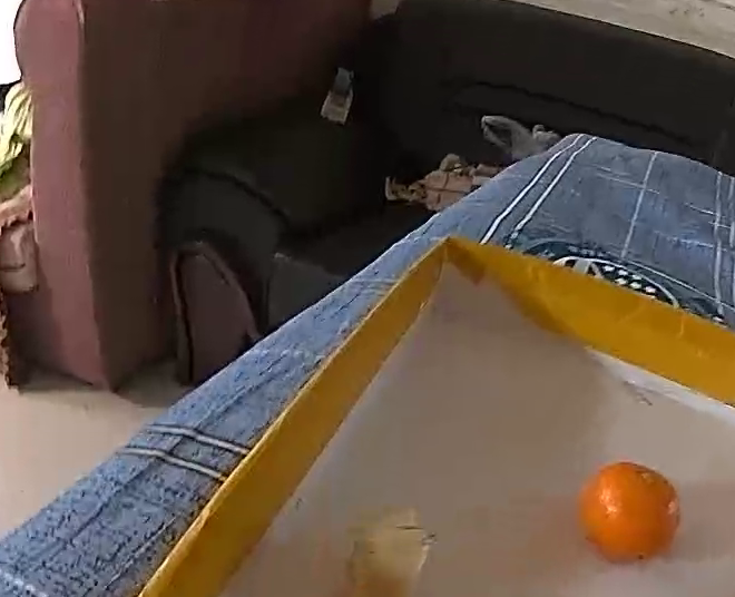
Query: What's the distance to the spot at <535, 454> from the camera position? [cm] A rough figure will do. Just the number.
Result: 26
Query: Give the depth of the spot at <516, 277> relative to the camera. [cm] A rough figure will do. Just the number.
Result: 32
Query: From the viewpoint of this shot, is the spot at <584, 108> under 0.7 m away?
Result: no
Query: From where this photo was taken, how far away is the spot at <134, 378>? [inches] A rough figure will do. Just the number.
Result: 60
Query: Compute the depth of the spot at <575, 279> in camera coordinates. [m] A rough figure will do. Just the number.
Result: 0.31
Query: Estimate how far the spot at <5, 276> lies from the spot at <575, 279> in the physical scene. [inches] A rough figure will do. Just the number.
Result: 55
